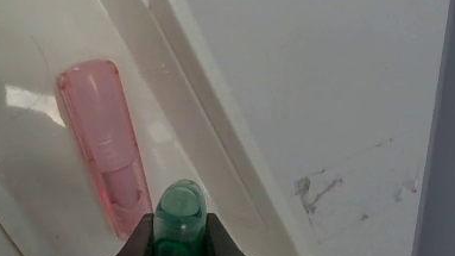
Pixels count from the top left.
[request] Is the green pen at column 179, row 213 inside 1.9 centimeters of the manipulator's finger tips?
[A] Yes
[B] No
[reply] B
